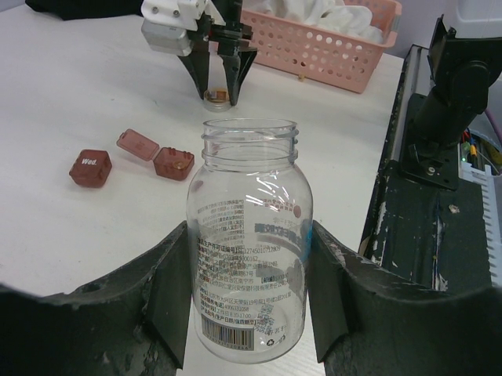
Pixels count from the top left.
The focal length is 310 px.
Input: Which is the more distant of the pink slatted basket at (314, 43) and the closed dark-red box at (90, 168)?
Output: the pink slatted basket
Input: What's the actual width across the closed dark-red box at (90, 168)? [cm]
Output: 3.4 cm
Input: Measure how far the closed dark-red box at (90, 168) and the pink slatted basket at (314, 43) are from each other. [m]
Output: 0.351 m
